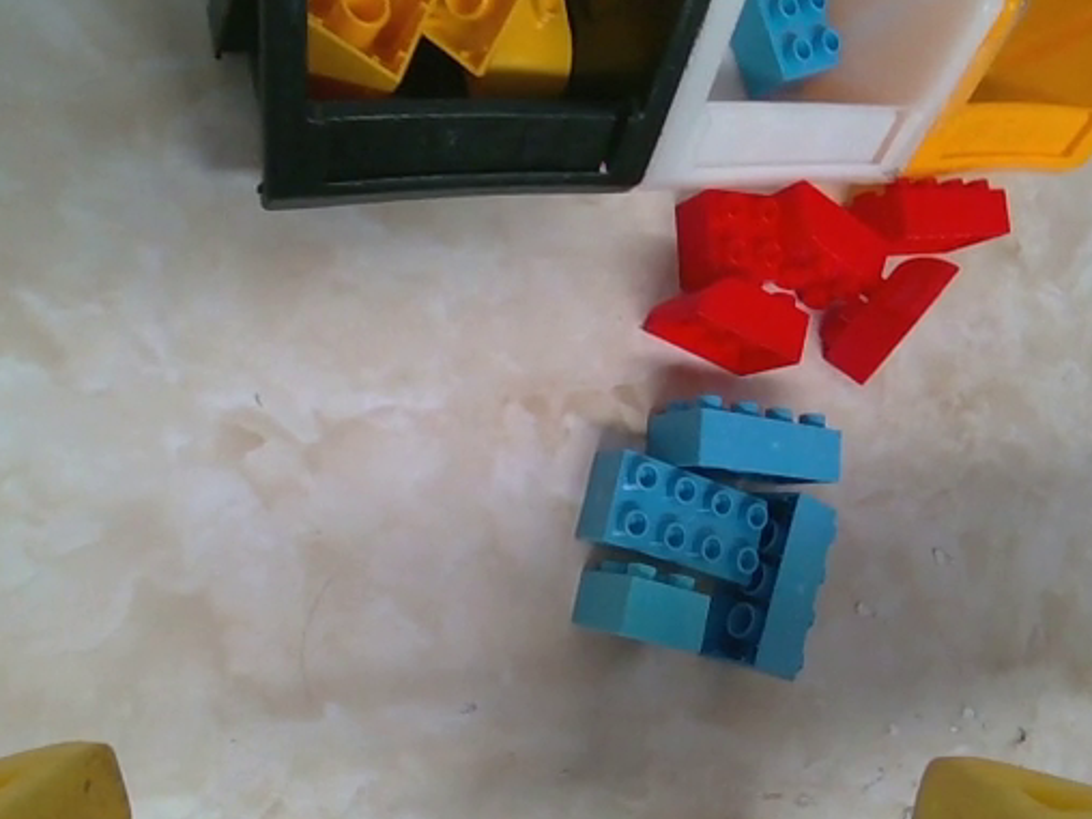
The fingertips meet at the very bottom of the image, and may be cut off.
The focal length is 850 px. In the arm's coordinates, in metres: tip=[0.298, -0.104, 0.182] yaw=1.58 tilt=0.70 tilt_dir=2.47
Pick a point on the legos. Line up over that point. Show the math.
Legos: at (712, 532)
Spot straight below the gripper: (248, 637)
Error right in the picture ≈ 0.151 m
Error up in the picture ≈ 0.033 m
Picture right, in the arm's axes = (cos(yaw), sin(yaw)) = (cos(1.58), sin(1.58)) = (-0.009, 1.000)
Picture up, in the arm's axes = (-sin(yaw), cos(yaw)) = (-1.000, -0.009)
Move = error right · picture right + error up · picture up = 0.151 · (-0.009, 1.000) + 0.033 · (-1.000, -0.009) = (-0.034, 0.151) m
New position = tip + move = (0.298, -0.104) + (-0.034, 0.151) = (0.264, 0.047) m
Length of the move = √((-0.034)² + 0.151²) = 0.155 m
Lined up before the move (within 0.02 m)? 0.155 ≥ 0.02, so no
